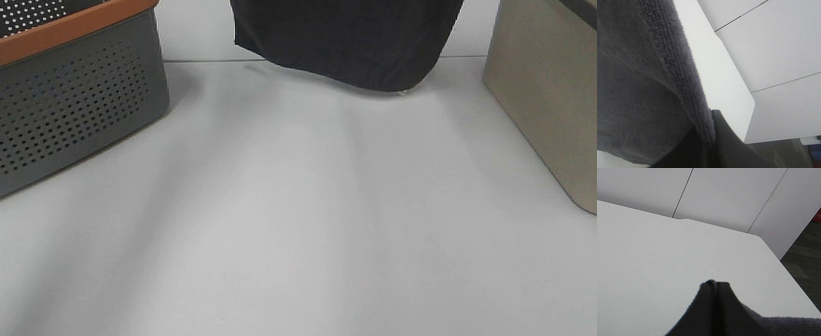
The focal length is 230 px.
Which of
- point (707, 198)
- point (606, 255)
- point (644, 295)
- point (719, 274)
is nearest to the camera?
point (644, 295)

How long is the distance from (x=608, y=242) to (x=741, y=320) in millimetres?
621

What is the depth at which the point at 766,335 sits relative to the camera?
74 millimetres

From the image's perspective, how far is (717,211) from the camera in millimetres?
990

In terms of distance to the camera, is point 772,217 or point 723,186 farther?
point 772,217

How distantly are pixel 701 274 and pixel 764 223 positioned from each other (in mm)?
568

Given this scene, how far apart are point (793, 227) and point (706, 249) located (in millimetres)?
632

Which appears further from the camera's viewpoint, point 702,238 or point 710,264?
point 702,238

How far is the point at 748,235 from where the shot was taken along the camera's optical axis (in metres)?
1.080

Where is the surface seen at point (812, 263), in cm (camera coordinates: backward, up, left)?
(-309.1, -15.5, -136.8)

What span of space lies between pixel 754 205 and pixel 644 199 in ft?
1.576

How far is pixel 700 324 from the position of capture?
8.0 centimetres

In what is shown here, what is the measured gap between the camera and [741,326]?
3.12 inches

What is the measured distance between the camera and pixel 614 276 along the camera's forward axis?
553mm

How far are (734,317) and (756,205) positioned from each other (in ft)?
3.298

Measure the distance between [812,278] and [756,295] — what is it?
227.0 centimetres

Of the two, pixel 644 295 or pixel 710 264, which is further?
pixel 710 264

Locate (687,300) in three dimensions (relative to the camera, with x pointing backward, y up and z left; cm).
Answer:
(-58.9, -12.0, 5.3)

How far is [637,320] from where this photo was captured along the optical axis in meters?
0.487

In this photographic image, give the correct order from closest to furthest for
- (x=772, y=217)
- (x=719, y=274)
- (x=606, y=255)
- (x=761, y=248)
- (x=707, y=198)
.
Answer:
(x=606, y=255), (x=719, y=274), (x=707, y=198), (x=761, y=248), (x=772, y=217)

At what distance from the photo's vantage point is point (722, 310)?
91mm

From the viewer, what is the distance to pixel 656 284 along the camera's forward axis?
1.929 ft

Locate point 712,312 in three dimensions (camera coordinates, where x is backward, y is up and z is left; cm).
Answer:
(-9.8, -2.5, -0.2)
